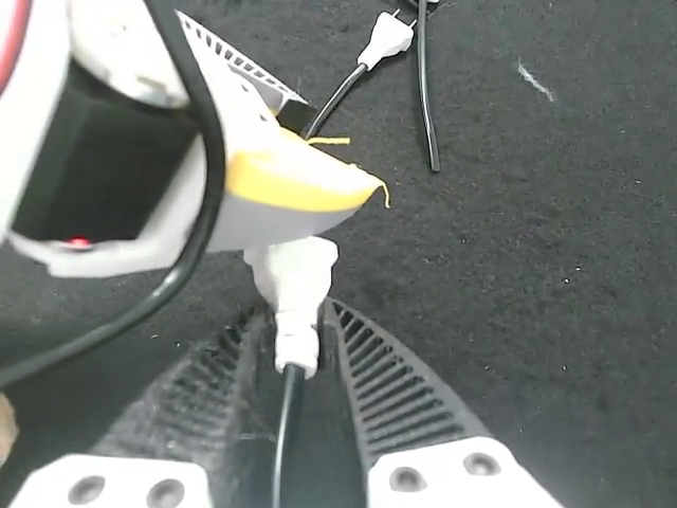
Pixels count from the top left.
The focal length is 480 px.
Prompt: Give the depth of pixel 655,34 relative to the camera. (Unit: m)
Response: About 0.342m

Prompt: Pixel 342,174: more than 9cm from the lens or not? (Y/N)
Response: Y

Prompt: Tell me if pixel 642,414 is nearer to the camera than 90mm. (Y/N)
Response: N

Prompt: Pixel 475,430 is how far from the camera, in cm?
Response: About 8.4cm

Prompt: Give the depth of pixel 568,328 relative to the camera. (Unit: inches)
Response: About 8.8in

